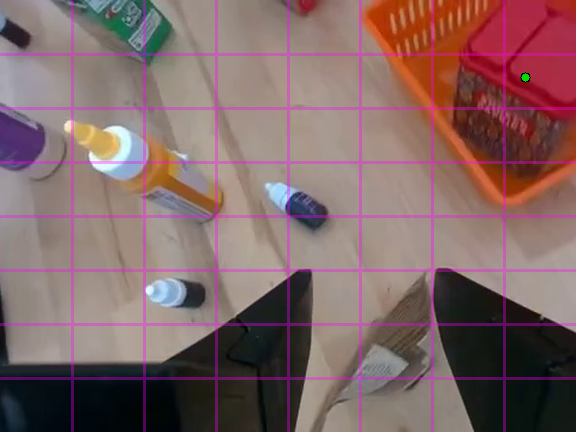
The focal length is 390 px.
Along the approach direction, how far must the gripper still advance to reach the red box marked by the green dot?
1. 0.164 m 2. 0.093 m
2
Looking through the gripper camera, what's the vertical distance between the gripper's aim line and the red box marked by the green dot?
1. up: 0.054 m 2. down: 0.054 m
1
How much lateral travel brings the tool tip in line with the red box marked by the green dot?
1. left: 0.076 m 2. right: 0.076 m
2
